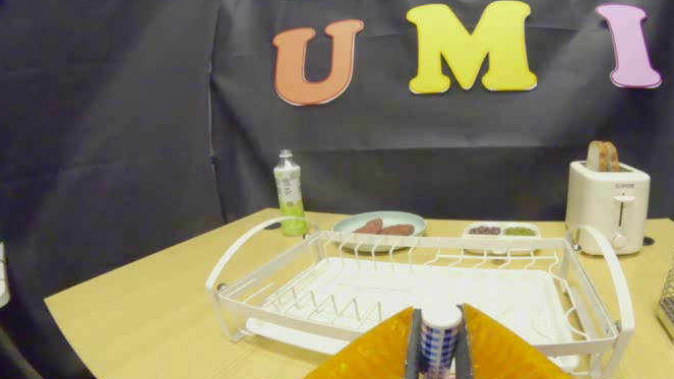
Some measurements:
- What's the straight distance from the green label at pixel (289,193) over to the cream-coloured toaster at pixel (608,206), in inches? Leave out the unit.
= 24.7
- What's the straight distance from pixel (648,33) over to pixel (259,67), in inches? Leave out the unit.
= 47.3
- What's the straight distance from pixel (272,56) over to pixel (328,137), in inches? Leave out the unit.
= 14.9
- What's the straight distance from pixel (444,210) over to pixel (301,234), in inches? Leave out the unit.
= 15.1
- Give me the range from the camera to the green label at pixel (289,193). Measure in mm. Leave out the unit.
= 713
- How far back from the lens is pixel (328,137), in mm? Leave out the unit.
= 942
